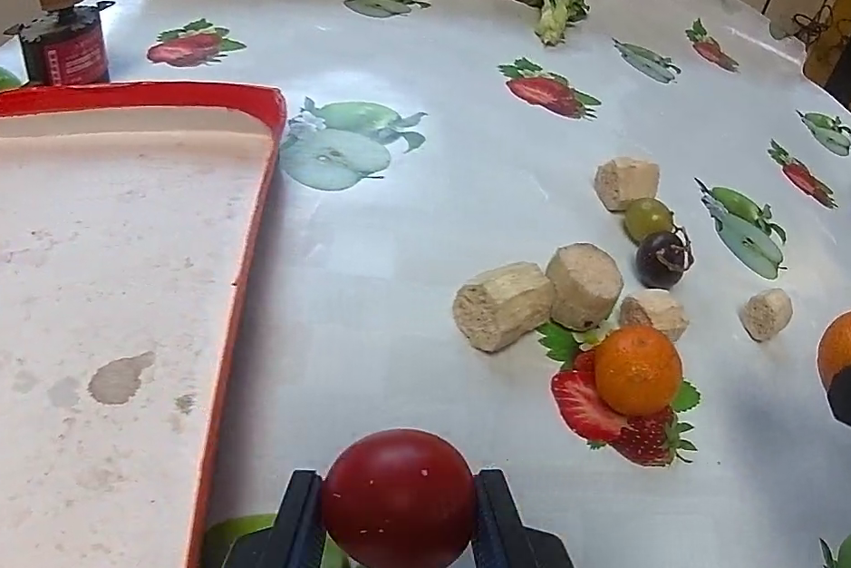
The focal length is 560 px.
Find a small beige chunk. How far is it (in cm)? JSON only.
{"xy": [506, 302], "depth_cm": 20.9}
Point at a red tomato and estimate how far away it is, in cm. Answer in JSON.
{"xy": [401, 491], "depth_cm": 10.6}
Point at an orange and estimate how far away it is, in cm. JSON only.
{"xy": [637, 364], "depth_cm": 19.6}
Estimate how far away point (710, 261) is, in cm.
28.6
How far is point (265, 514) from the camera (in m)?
0.172
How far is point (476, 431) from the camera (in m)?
0.201
